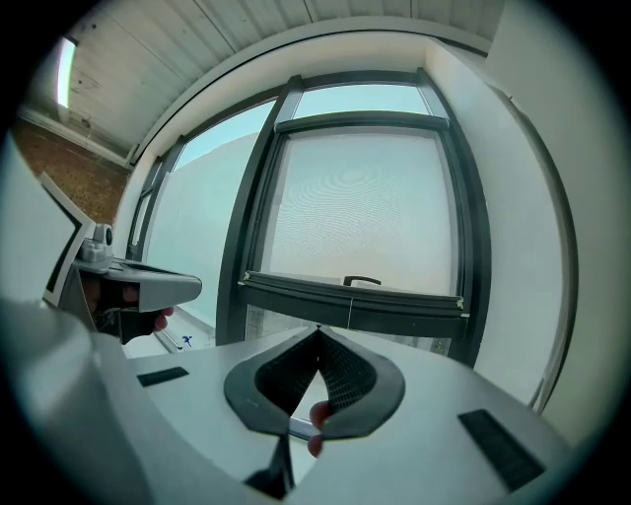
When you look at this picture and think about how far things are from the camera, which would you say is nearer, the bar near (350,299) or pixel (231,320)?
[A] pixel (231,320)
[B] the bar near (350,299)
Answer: B
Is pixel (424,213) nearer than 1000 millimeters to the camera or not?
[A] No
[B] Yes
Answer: B
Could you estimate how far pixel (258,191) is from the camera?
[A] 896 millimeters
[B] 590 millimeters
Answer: B
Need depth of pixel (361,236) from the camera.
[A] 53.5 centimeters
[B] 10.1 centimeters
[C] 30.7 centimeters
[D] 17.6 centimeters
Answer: A
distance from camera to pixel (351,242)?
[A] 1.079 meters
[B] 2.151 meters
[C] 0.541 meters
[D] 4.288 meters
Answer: C
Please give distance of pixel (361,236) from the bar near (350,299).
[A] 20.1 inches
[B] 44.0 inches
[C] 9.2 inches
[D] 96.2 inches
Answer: C
